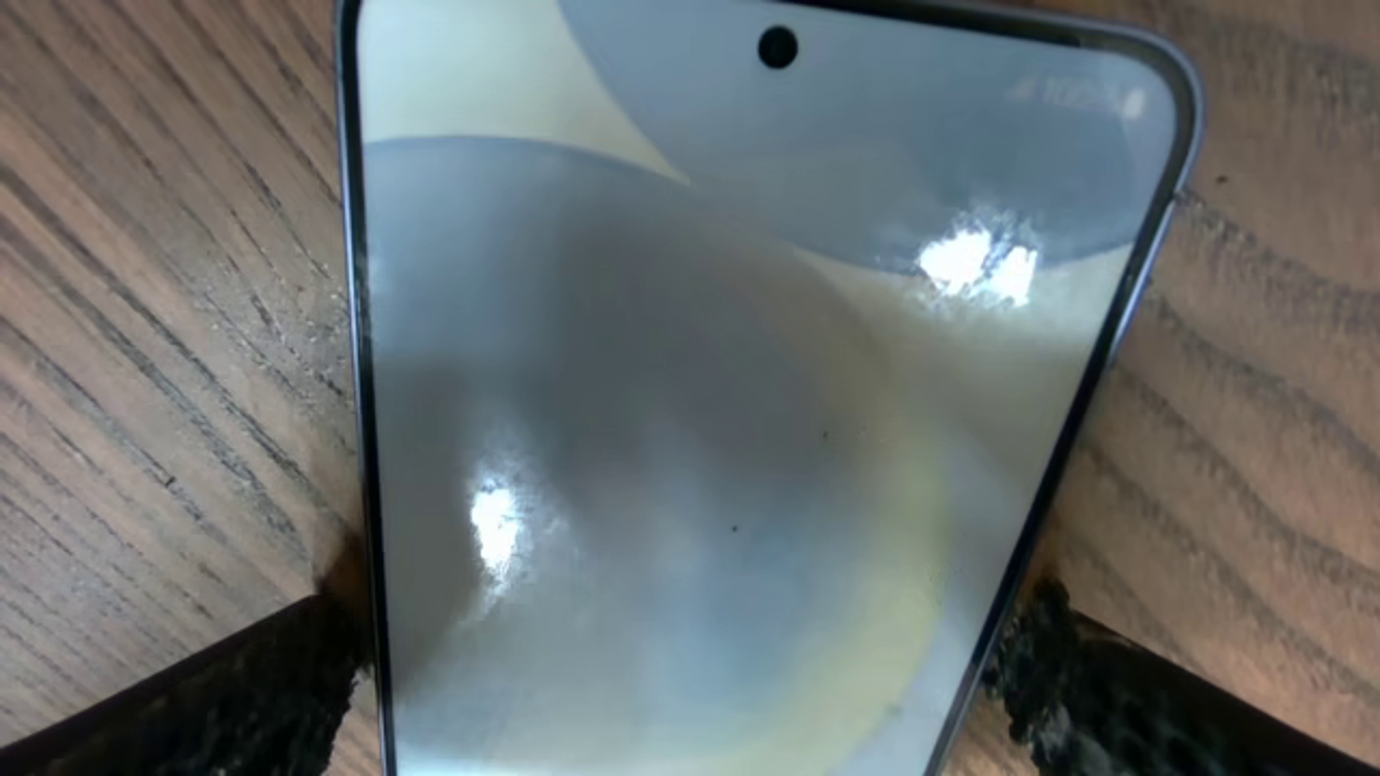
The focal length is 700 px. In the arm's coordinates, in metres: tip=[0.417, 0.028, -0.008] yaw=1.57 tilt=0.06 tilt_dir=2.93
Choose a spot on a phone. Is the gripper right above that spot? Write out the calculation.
Phone: at (755, 229)
Going straight down, the gripper lands at: (684, 636)
Offset right in the picture ≈ 0.007 m
Offset up in the picture ≈ 0.055 m
Picture right, in the arm's axes = (cos(yaw), sin(yaw)) = (cos(1.57), sin(1.57)) = (0.001, 1.000)
Picture up, in the arm's axes = (-sin(yaw), cos(yaw)) = (-1.000, 0.001)
Move = offset right × picture right + offset up × picture up = 0.007 × (0.001, 1.000) + 0.055 × (-1.000, 0.001) = (-0.055, 0.007) m
Target = tip + move = (0.417, 0.028) + (-0.055, 0.007) = (0.362, 0.035) m
Length of the move = √((-0.055)² + 0.007²) = 0.055 m
Lined up (within 0.02 m)? 0.055 ≥ 0.02, so no
